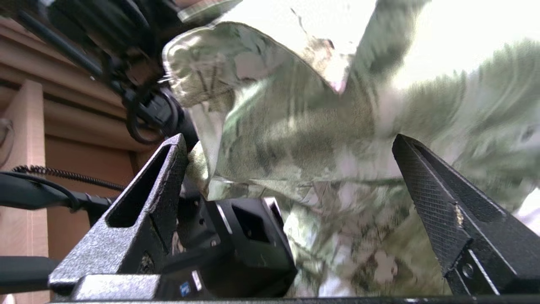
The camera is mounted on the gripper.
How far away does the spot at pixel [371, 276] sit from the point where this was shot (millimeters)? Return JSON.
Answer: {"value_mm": 428}
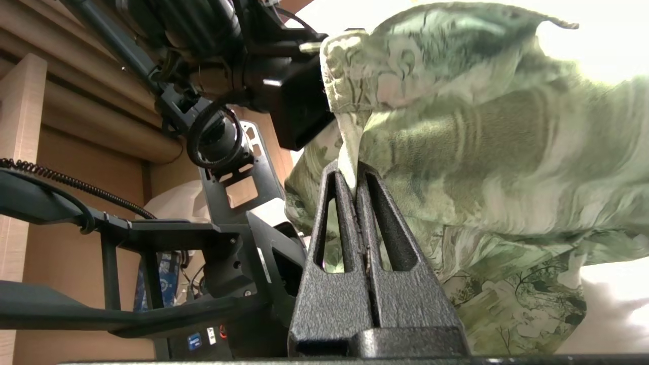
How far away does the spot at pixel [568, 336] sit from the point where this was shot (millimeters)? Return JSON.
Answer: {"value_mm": 373}
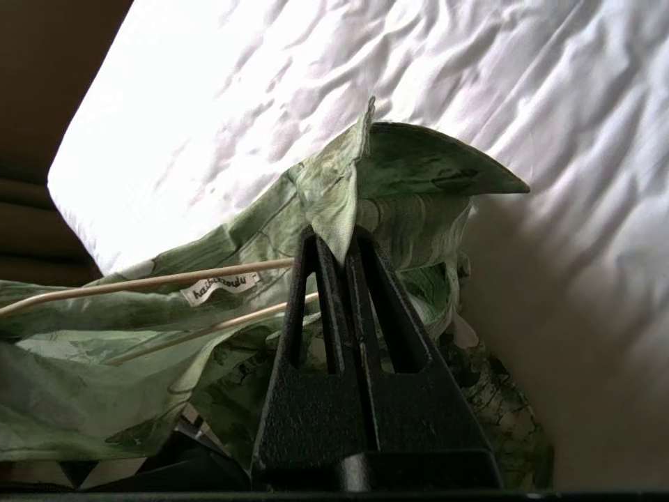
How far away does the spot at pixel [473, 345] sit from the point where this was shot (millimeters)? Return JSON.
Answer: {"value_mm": 391}
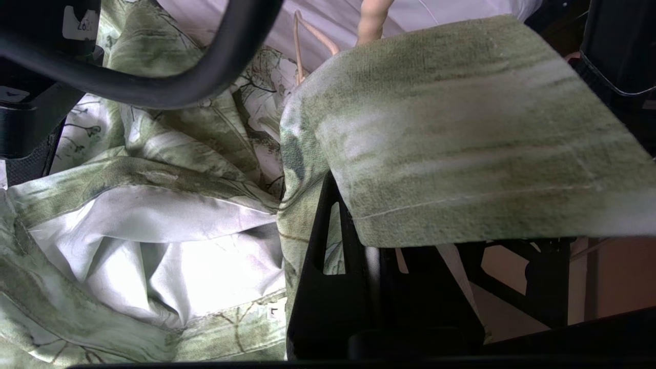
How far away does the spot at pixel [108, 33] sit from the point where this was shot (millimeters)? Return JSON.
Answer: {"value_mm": 312}
